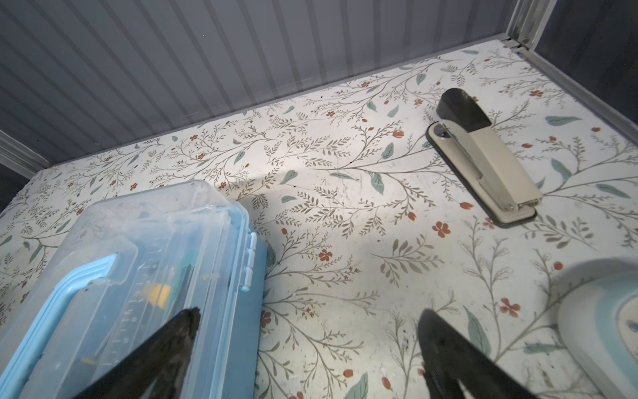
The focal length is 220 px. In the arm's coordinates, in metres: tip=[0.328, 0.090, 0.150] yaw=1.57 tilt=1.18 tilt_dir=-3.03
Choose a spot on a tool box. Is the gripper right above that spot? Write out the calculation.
Tool box: at (221, 221)
Where the gripper would land: (346, 359)
Gap right in the picture ≈ -0.097 m
Gap up in the picture ≈ 0.097 m
Picture right, in the arm's axes = (cos(yaw), sin(yaw)) = (cos(1.57), sin(1.57)) = (0.001, 1.000)
Picture up, in the arm's axes = (-sin(yaw), cos(yaw)) = (-1.000, 0.001)
Move = gap right × picture right + gap up × picture up = -0.097 × (0.001, 1.000) + 0.097 × (-1.000, 0.001) = (-0.097, -0.097) m
Goal = tip + move = (0.328, 0.090) + (-0.097, -0.097) = (0.231, -0.007) m
Length of the move = √((-0.097)² + (-0.097)²) = 0.137 m
Lined up (within 0.02 m)? 0.137 ≥ 0.02, so no
